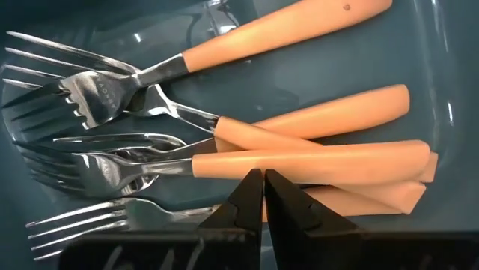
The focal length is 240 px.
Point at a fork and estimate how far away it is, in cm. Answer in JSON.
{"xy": [127, 214], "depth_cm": 13.5}
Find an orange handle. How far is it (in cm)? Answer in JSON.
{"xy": [385, 162], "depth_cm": 10.7}
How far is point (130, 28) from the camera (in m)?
0.119
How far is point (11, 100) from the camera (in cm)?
11.9
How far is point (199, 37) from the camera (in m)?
0.123
